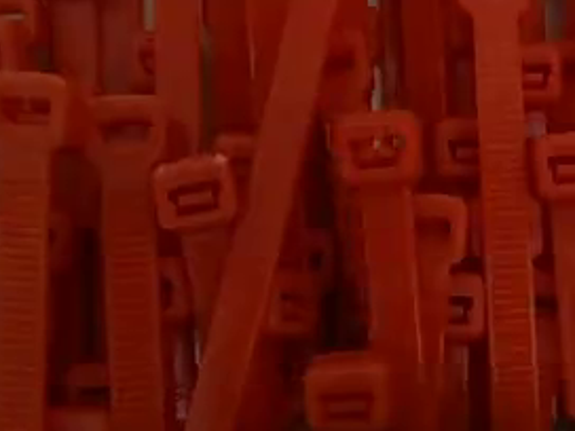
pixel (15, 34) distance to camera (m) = 0.108
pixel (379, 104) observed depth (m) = 0.110
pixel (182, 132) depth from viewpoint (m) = 0.106
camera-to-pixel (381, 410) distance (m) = 0.097
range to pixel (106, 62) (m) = 0.116
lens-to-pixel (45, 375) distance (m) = 0.099
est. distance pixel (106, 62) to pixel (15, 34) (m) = 0.012
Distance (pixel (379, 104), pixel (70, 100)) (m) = 0.039
